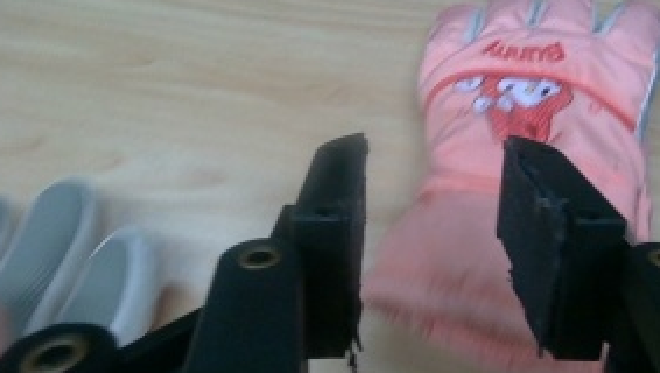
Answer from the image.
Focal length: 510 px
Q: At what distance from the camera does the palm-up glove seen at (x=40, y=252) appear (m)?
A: 0.201 m from the camera.
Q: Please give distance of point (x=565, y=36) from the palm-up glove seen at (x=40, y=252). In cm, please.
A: Close to 22.4 cm.
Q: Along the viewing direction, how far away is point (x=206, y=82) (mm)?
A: It's roughly 267 mm from the lens.
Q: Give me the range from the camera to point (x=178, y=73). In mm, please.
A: Roughly 273 mm.
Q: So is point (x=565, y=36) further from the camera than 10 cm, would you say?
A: Yes
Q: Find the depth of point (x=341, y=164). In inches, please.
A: 3.6 in or so.
